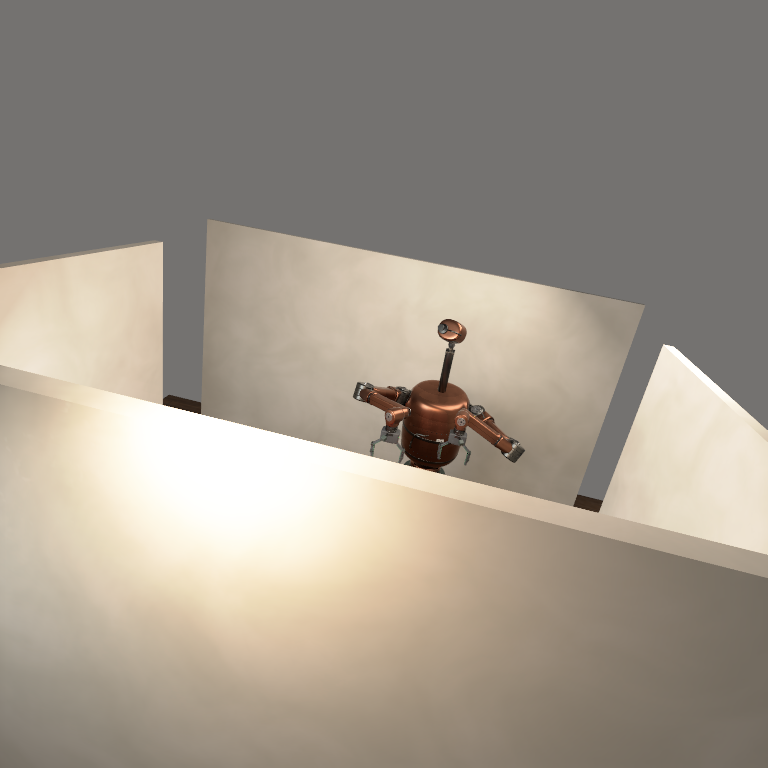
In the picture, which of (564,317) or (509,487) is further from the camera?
(509,487)

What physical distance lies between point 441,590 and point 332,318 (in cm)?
310.7

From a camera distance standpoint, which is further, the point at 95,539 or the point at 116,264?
the point at 116,264

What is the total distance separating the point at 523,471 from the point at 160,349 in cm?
278.8

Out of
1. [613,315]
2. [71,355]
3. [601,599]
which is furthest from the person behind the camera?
[613,315]

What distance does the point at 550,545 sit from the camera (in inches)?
39.76

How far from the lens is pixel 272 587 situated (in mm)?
1189

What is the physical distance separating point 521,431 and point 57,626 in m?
3.280

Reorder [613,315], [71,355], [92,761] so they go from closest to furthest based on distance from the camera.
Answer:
[92,761], [71,355], [613,315]

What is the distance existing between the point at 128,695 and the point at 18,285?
1.539m

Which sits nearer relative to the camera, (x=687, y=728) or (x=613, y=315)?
(x=687, y=728)

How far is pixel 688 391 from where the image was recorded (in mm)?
2158

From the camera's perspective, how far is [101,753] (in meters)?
1.550

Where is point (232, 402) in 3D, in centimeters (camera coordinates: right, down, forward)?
(-128.8, 15.7, 445.5)

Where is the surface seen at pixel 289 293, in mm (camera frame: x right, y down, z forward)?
(-724, -694, 4015)

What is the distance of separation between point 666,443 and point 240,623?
187.9 cm

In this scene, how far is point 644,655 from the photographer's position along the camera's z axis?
1055 millimetres

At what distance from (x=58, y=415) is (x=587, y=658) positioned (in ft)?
4.054

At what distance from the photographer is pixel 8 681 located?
4.978 ft

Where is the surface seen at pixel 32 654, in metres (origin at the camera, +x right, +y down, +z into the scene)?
(-0.973, 0.749, 1.451)

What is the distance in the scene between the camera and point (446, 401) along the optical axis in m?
3.162

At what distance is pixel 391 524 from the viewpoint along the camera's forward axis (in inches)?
41.96

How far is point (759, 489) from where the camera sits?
1.552 m
